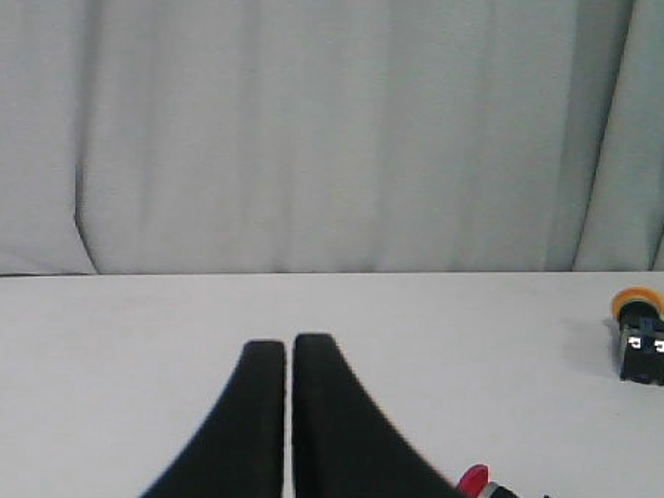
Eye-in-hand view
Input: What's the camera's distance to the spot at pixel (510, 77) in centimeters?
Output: 61.3
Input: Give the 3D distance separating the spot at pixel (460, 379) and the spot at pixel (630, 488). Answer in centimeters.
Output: 13.4
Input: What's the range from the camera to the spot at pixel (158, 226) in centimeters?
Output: 65.5
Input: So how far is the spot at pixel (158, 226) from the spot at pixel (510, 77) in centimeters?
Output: 33.6
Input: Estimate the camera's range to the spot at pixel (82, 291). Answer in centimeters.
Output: 64.2
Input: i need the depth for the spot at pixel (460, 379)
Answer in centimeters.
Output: 54.0
